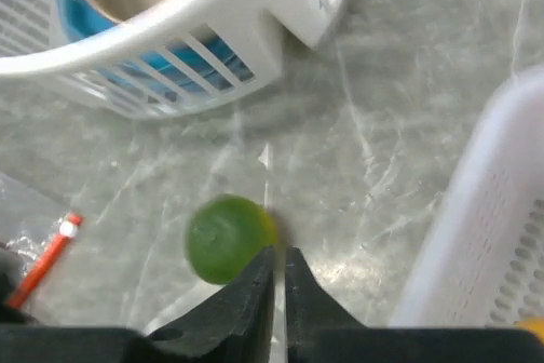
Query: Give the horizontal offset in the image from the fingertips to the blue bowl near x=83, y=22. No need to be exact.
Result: It's 18 cm to the left.
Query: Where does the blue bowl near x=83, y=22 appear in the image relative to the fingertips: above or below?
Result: In the image, the blue bowl near x=83, y=22 is above the fingertips.
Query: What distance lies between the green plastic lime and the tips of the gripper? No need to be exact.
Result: That's about 18 cm.
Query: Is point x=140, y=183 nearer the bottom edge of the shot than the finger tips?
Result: No.
